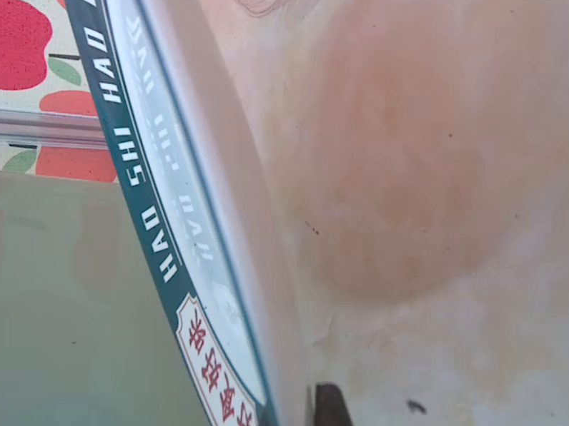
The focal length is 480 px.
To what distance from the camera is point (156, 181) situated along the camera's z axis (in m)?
0.166

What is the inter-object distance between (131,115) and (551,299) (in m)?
0.139

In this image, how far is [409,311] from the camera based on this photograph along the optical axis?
7.40 inches

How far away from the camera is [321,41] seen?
0.795ft

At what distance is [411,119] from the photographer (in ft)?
0.602

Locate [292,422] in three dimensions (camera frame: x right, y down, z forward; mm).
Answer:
(1, 28, 76)

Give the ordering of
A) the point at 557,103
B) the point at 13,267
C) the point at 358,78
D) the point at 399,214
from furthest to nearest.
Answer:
the point at 13,267 → the point at 358,78 → the point at 399,214 → the point at 557,103

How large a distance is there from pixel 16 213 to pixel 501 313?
0.245m

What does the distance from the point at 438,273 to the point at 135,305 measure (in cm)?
15.5

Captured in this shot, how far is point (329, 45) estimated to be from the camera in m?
0.237

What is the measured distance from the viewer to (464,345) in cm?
16.4

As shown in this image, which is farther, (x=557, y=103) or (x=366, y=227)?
(x=366, y=227)

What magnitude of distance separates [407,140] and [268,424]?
0.129m

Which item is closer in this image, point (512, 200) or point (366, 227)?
point (512, 200)

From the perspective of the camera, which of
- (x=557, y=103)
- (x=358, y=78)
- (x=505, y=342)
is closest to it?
(x=557, y=103)

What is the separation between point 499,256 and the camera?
150 millimetres

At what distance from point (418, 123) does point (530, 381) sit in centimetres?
8.8

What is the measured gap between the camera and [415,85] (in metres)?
0.181

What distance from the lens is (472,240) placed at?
159mm

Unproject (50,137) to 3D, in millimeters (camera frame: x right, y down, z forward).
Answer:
(-379, -121, 783)

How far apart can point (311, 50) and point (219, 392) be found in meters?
0.166

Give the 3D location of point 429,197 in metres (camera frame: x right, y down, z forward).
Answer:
(0.054, -0.007, 0.176)

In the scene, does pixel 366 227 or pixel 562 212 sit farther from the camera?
pixel 366 227
